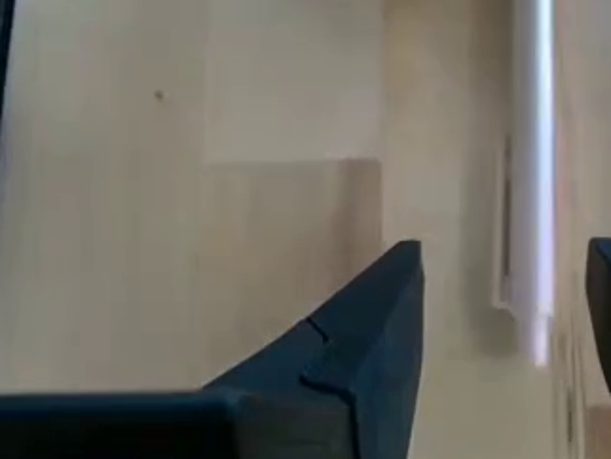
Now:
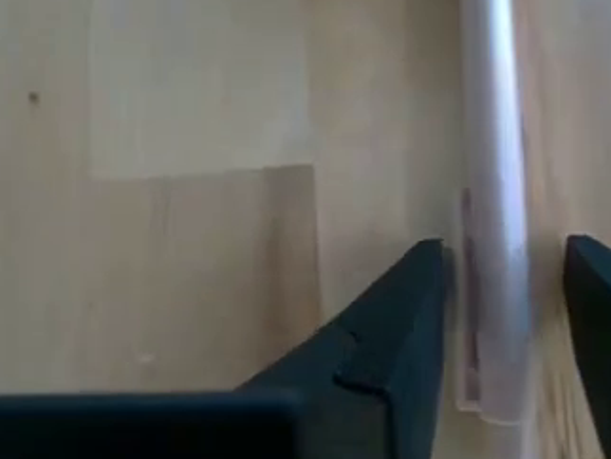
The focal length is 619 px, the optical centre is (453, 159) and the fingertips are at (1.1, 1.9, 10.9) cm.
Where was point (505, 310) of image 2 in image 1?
[533, 262]
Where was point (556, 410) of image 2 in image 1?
[567, 360]
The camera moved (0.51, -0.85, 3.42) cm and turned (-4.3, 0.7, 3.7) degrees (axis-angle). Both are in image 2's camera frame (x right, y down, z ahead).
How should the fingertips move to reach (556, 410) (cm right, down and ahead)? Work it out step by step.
Same point in image 1: (567, 360)
Lens distortion: small
Corrected for the turn = (567, 360) rotated by (4.3, -0.7, -3.7) degrees = (568, 302)
Parallax in y = 302 - 410 = -108 px
Pixels from centre = 302 - 159 = 143 px
Depth = (focal length · move down - pixels from centre · move ahead) / parallax = (619 · (-0.85) - 143 · 3.42) / (-108) = (-526.15 - 489.06) / (-108) = -1015.21 / (-108) = 9.4 cm
Right of the camera = (x - centre x) · depth / focal length = (556 - 453) · 9.4 / 619 = 1.6 cm
Down from the camera = (y - centre y) · depth / focal length = (410 - 159) · 9.4 / 619 = 3.8 cm
From the fingertips = (right, down, depth) - fingertips = (1.6, 3.8, 9.4) - (1.1, 1.9, 10.9) = (0.5, 1.9, -1.5) cm
If I closed now, would that point be between the fingertips? maybe
